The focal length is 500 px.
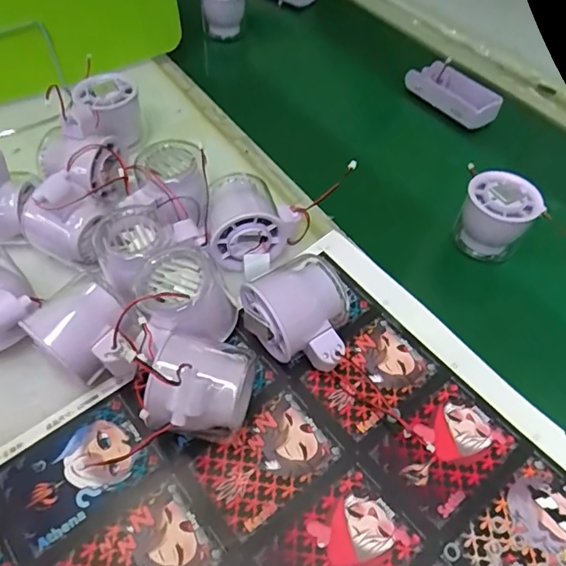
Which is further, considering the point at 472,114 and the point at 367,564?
the point at 472,114

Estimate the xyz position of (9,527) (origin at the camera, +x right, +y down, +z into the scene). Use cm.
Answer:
(-15.7, 14.0, 28.8)

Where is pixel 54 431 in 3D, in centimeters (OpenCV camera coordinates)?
(-14.7, 9.6, 32.2)

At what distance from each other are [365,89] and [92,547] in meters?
0.77

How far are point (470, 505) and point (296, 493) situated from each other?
10.3cm

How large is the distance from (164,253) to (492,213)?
0.26 metres

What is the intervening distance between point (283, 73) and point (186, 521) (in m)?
0.69

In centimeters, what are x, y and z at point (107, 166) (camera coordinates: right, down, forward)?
(-15.4, -10.1, 43.8)

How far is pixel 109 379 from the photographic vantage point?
1.107ft

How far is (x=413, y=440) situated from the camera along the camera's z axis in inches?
12.69

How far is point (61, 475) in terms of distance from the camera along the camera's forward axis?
305 mm

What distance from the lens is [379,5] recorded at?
0.74m

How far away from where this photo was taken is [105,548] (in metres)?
0.28

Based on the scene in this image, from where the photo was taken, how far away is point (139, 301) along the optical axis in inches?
12.46

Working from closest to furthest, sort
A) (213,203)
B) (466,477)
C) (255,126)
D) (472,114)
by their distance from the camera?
(466,477), (213,203), (472,114), (255,126)

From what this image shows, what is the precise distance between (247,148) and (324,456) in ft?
1.09

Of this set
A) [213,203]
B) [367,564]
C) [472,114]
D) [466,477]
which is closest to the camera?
[367,564]

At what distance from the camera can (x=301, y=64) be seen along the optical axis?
0.80m

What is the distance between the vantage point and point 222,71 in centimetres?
75.3

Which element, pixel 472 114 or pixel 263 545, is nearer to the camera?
pixel 263 545

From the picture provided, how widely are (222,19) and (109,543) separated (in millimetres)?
651

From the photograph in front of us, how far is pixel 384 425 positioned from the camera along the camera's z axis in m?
0.33

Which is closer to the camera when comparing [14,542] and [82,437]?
[14,542]
